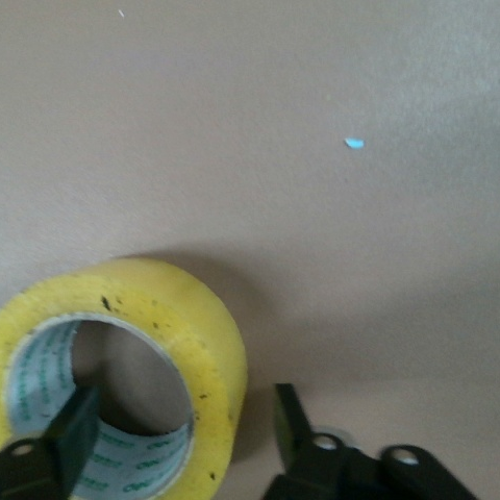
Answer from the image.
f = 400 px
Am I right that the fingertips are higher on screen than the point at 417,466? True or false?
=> true
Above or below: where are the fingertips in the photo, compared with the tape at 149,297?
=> below
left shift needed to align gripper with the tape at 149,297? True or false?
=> true
